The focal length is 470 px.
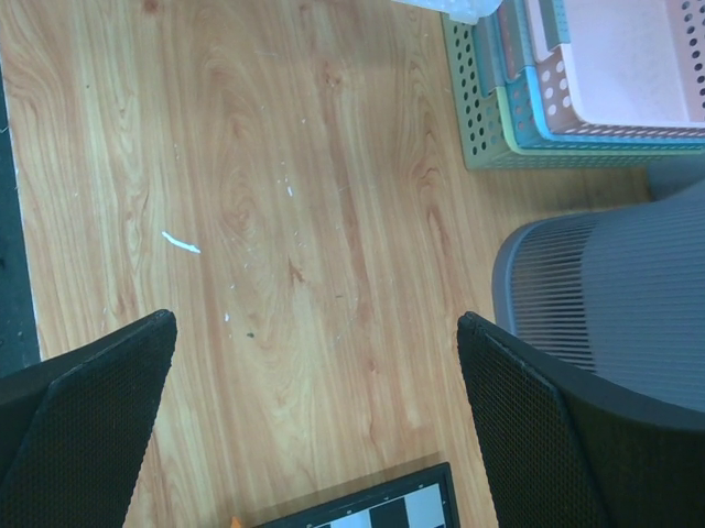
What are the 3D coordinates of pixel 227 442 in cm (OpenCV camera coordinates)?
(-10.2, 14.5, 38.0)

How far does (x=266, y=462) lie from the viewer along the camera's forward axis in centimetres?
39.0

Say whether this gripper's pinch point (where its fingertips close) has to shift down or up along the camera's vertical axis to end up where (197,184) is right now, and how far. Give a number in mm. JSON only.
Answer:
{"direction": "up", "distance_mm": 86}

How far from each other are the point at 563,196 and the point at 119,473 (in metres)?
0.56

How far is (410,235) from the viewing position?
1.554ft

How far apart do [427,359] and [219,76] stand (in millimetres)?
326

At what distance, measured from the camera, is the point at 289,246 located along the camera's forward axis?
421mm

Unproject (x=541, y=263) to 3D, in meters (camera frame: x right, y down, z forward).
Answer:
(0.183, -0.001, 0.467)

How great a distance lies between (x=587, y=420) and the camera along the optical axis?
75 millimetres

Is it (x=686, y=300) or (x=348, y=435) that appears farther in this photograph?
(x=348, y=435)

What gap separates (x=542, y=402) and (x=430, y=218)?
1.327ft

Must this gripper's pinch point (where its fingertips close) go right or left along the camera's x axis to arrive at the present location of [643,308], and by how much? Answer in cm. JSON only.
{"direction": "right", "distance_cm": 23.8}

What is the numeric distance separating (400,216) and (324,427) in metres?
0.21

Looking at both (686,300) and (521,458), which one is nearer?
(521,458)

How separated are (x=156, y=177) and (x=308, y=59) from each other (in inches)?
7.33

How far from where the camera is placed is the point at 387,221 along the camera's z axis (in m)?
0.47

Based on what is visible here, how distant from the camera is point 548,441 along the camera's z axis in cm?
8.9

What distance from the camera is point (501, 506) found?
0.11 metres

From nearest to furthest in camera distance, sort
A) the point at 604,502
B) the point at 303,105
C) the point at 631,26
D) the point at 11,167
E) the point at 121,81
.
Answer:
the point at 604,502, the point at 11,167, the point at 121,81, the point at 303,105, the point at 631,26

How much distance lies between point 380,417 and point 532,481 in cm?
35.5

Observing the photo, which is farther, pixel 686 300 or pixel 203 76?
pixel 203 76

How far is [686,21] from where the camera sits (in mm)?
547

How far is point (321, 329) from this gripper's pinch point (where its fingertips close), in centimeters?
27.9

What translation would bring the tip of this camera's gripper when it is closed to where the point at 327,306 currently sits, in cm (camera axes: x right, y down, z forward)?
(-1.1, 2.0, 28.1)

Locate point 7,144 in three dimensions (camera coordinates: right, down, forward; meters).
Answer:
(-0.261, -0.090, 0.343)

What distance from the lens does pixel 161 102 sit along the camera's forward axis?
39.0cm

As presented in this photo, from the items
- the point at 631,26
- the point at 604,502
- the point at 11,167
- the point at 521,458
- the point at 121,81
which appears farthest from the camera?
the point at 631,26
